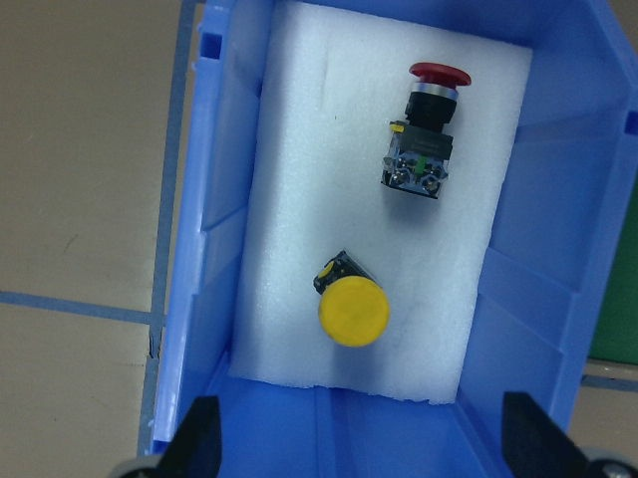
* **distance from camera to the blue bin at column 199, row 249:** 21.3 cm
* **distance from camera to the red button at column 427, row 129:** 27.9 cm
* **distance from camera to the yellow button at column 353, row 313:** 24.5 cm
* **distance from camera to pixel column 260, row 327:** 32.4 cm
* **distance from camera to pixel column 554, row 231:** 24.9 cm
